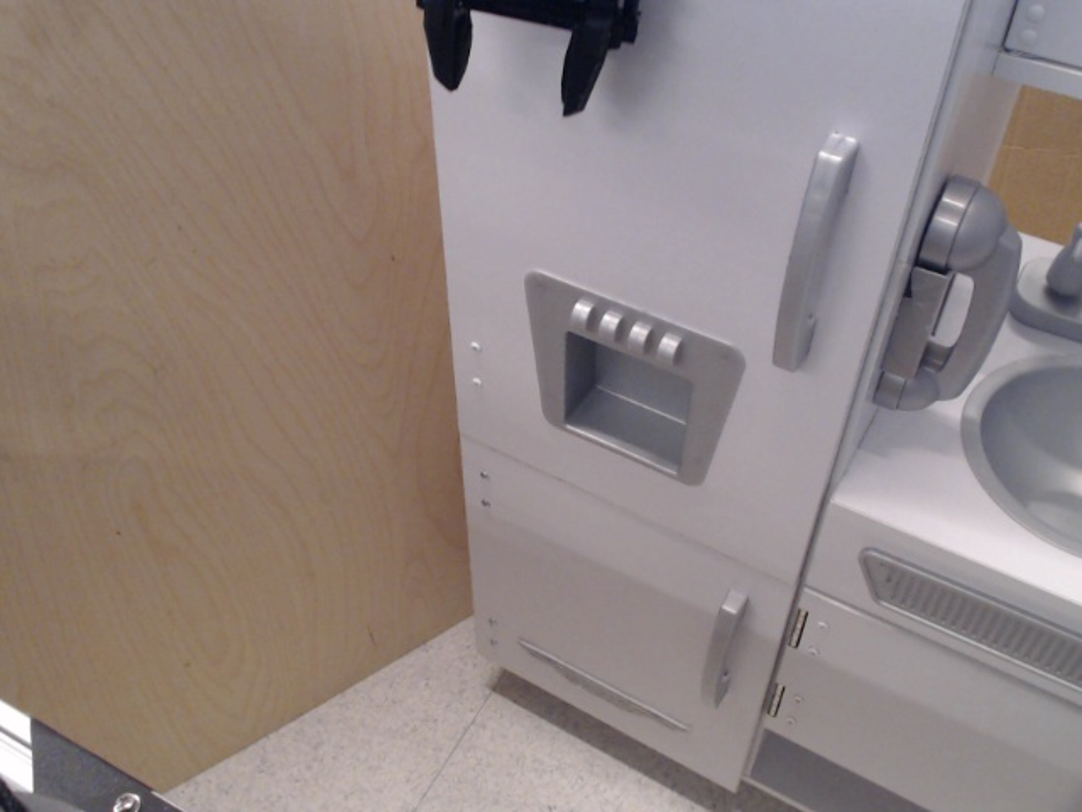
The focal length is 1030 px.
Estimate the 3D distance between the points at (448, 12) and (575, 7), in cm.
5.4
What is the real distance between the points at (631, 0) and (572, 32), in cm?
2.8
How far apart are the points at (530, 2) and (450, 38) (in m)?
0.039
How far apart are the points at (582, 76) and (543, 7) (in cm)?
3.3
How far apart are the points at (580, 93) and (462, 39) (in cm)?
6.1
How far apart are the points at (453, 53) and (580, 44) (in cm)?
6.0
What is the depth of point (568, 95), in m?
0.456
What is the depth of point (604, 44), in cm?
43.0
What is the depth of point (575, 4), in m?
0.434
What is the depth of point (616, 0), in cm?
42.7
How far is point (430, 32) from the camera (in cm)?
44.7
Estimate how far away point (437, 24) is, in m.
0.442
